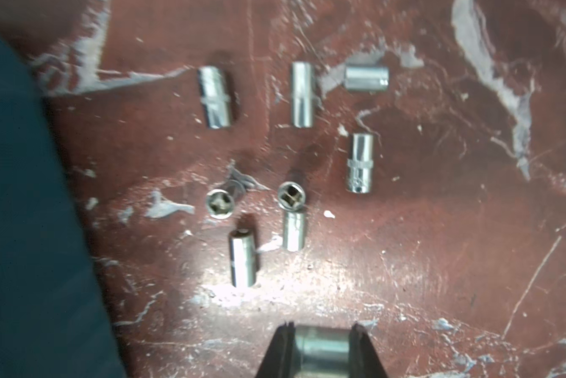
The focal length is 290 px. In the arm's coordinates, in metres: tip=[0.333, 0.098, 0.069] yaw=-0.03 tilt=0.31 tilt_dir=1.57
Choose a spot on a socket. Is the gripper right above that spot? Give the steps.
Socket: pixel (323, 352)
Spot straight below the gripper: (320, 339)
Error right in the image ≈ 0.001 m
Error up in the image ≈ 0.000 m
Image right, in the arm's axes = (cos(yaw), sin(yaw)) = (cos(-0.03), sin(-0.03)) = (1.000, -0.030)
Image up, in the arm's axes = (-sin(yaw), cos(yaw)) = (0.030, 1.000)
Move = error right × image right + error up × image up = 0.001 × (1.000, -0.030) + 0.000 × (0.030, 1.000) = (0.001, 0.000) m
Goal = tip + move = (0.333, 0.098) + (0.001, 0.000) = (0.334, 0.098) m
Distance to move = √(0.001² + 0.000²) = 0.001 m
Lined up (within 0.02 m)? 0.001 < 0.02, so yes
